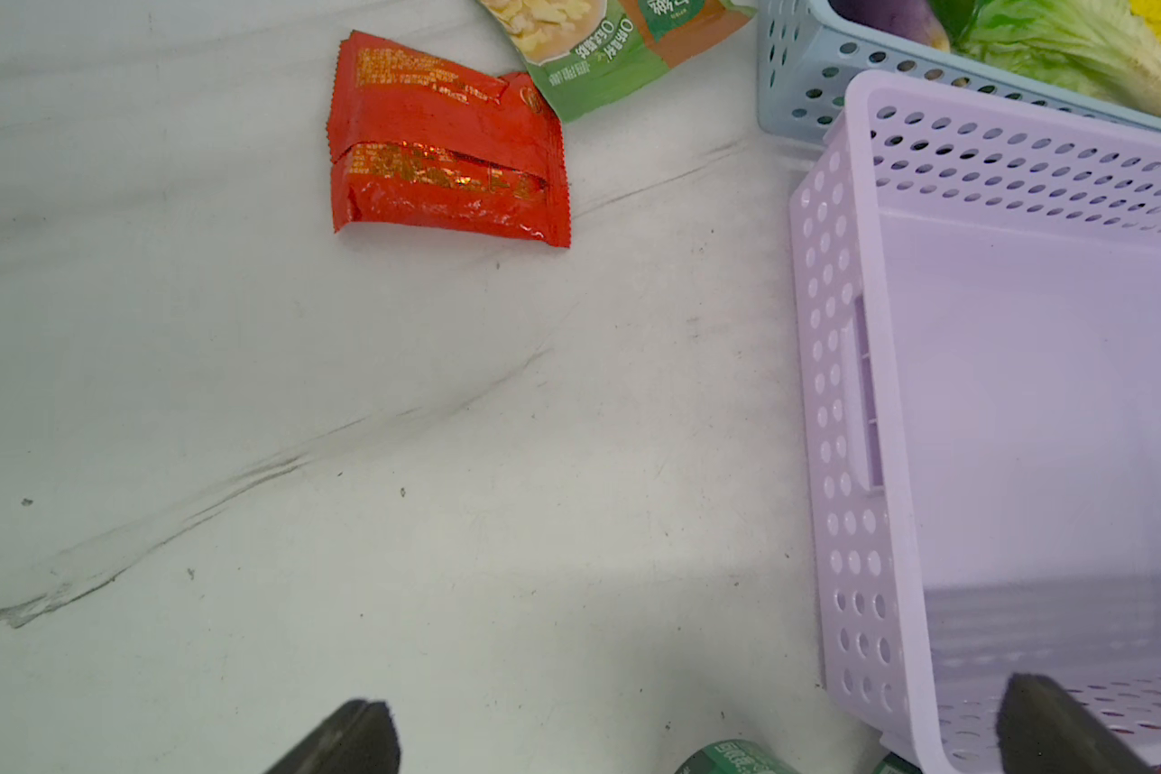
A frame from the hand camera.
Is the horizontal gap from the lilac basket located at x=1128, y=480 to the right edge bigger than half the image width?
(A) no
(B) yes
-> A
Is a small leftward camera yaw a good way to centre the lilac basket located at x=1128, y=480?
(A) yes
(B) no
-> B
